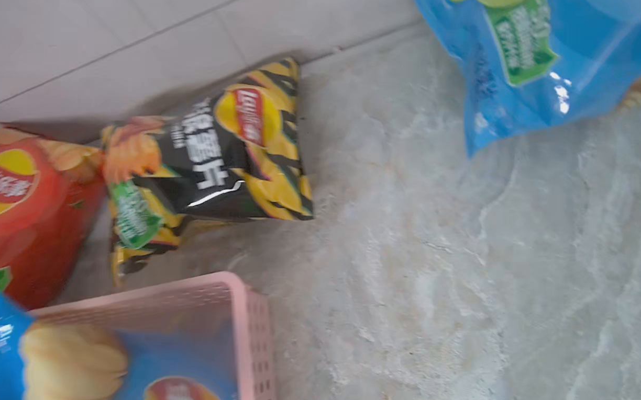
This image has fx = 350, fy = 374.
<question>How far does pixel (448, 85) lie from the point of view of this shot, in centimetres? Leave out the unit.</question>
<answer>34.8</answer>
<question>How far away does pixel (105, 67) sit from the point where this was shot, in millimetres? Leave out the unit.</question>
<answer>376</answer>
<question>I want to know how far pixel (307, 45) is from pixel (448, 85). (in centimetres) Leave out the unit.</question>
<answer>14.6</answer>
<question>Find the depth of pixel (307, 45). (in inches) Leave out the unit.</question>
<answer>15.3</answer>
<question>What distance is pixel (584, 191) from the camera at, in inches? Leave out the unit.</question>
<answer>11.3</answer>
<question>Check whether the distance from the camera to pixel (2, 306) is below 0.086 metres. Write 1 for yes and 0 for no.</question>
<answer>0</answer>
